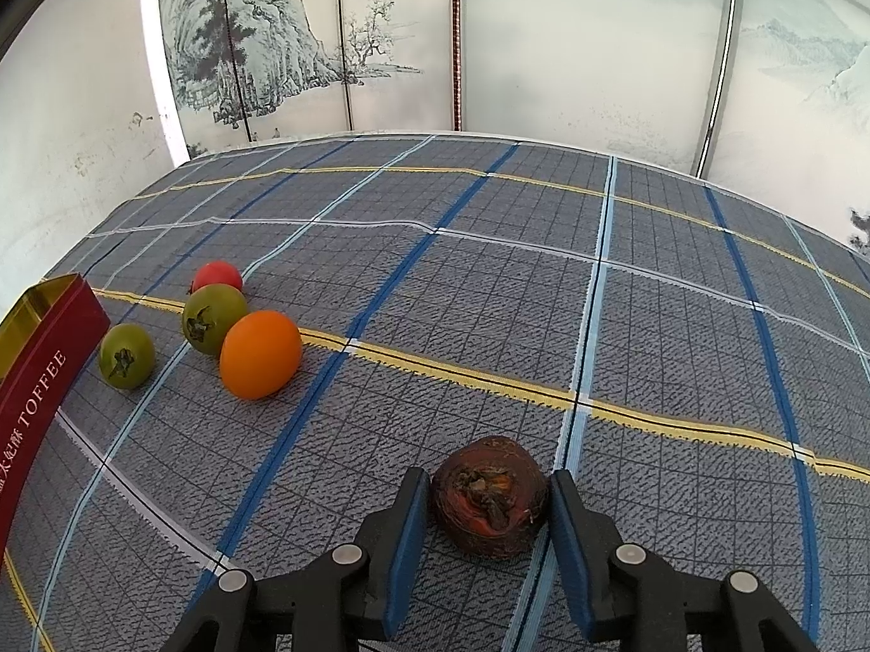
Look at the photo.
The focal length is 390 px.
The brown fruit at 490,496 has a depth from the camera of 0.104 metres.
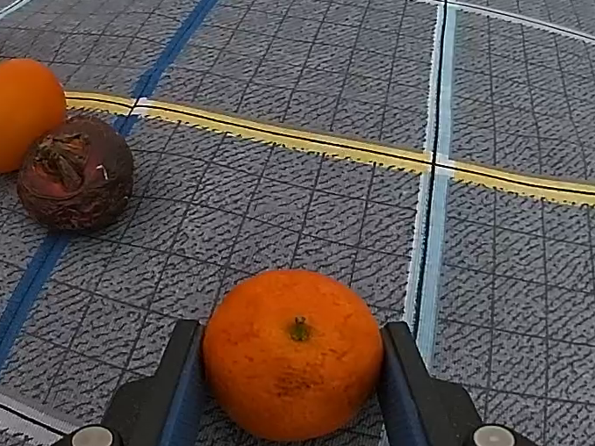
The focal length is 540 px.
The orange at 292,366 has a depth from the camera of 0.098 metres.
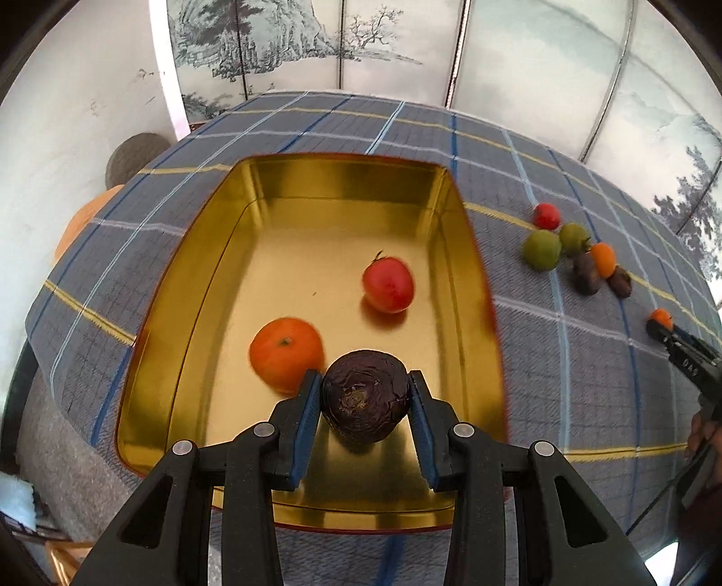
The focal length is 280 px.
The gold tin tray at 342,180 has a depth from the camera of 0.217 metres.
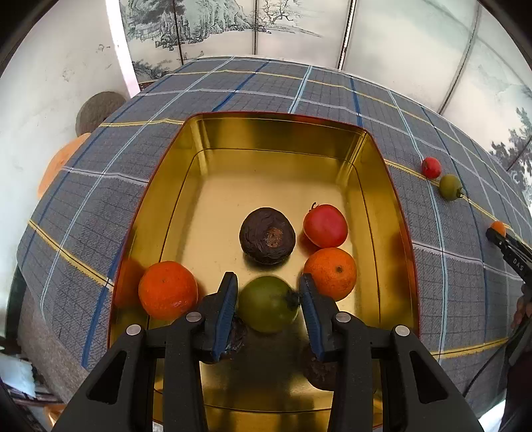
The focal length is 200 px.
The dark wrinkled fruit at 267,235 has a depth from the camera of 0.133 metres.
